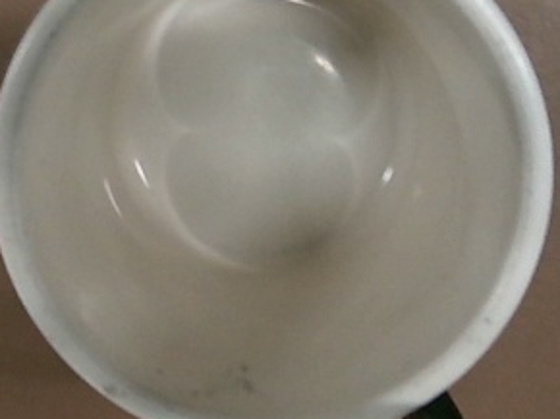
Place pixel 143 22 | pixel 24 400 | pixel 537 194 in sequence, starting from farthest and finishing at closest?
pixel 24 400 > pixel 143 22 > pixel 537 194

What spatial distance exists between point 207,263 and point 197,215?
0.014 metres

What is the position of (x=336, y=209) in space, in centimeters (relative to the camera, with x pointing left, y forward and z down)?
(-1.5, 20.1, 0.0)

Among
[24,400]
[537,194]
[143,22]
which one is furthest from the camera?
[24,400]

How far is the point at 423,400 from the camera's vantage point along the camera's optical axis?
5.66 inches

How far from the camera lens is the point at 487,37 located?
0.161 m

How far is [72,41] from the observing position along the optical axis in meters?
0.153

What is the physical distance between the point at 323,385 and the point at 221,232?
0.063 m

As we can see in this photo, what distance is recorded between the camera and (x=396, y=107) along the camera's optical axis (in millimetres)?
189

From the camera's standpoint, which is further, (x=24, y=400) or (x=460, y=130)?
(x=24, y=400)

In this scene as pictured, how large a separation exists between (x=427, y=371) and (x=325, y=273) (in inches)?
2.01

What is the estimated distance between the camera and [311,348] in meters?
0.166

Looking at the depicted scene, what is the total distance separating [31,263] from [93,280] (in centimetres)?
2.0

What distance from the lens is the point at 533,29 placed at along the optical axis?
0.664 ft

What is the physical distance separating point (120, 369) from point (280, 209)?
73mm

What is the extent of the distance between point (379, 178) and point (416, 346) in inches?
2.15

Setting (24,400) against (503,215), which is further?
(24,400)

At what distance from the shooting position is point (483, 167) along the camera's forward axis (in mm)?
167

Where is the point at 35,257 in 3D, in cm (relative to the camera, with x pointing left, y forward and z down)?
(4.7, 14.3, 0.9)

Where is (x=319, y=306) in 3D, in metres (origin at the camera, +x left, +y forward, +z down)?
(-0.009, 0.182, 0.022)

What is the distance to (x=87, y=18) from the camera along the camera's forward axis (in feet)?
0.509

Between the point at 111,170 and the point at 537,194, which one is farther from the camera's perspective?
the point at 111,170

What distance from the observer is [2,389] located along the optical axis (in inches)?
8.85
